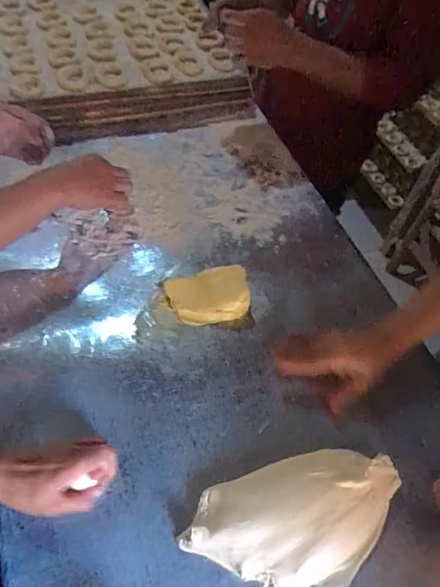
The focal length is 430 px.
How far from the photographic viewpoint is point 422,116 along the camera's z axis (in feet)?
6.045

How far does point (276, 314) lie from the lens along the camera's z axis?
666mm

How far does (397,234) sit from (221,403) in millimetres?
1647

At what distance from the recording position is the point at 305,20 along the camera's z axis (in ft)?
3.190

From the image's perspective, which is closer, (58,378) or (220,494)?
(220,494)

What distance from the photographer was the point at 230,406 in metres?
0.563

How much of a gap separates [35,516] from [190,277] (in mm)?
388

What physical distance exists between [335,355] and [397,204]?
1601 millimetres

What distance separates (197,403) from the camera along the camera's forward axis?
563 millimetres

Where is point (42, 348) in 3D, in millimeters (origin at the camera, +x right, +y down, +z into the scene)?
(-251, 79, 596)

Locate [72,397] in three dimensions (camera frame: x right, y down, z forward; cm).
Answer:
(-19.3, 13.7, 54.5)

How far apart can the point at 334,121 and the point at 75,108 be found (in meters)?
0.631

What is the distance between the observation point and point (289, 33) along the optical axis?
2.887 feet

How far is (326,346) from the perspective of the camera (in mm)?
610

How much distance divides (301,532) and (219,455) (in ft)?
0.433

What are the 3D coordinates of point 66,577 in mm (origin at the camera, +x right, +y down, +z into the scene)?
(-164, 303, 426)

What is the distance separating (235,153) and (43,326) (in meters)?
0.535

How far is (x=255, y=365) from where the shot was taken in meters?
0.596

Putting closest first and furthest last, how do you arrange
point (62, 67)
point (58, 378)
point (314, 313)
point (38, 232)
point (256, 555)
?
point (256, 555) → point (58, 378) → point (314, 313) → point (38, 232) → point (62, 67)

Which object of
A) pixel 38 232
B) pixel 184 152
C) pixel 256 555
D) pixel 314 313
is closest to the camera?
pixel 256 555

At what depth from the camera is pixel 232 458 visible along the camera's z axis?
0.523 metres

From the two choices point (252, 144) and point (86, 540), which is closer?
point (86, 540)

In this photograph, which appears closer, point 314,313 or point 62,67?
point 314,313
